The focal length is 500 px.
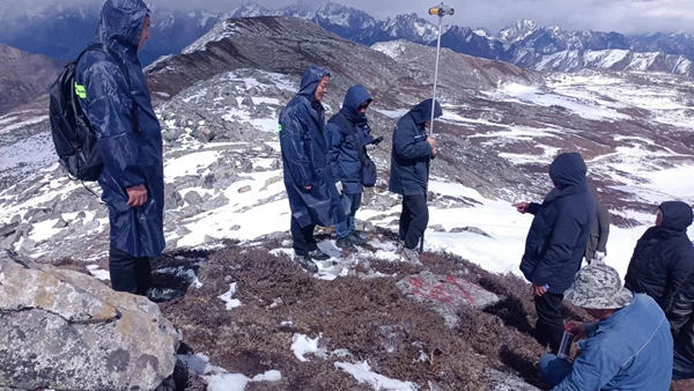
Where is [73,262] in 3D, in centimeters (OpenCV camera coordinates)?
(-443, 108, 810)

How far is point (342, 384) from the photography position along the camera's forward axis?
4.50 meters

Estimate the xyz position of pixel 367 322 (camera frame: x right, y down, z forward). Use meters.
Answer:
(0.23, 1.41, 5.58)

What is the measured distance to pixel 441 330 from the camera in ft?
18.7

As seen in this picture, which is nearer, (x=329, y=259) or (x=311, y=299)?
(x=311, y=299)

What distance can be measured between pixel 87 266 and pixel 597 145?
239 feet

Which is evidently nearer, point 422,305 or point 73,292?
point 73,292

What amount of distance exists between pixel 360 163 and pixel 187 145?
17.7 metres

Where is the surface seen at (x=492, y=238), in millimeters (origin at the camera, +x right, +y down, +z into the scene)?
(3661, 1094, 12609)

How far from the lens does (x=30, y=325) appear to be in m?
3.31

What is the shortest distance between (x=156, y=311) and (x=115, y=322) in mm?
448

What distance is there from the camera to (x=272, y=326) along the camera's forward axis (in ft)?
18.1

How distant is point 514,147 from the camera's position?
205 ft

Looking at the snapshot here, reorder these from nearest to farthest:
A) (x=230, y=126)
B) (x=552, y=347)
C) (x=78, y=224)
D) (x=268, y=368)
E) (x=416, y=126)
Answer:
(x=268, y=368)
(x=552, y=347)
(x=416, y=126)
(x=78, y=224)
(x=230, y=126)

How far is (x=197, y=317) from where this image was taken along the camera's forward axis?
5.42 m

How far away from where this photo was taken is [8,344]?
3.21m

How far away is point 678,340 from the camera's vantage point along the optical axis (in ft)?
17.0

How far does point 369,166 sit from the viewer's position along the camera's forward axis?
8.12 m

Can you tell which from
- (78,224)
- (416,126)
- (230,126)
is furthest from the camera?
(230,126)

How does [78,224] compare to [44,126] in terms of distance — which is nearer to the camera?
[78,224]

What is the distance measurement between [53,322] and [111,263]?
157 centimetres

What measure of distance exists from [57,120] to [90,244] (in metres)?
12.1

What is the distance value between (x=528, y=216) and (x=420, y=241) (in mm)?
9808
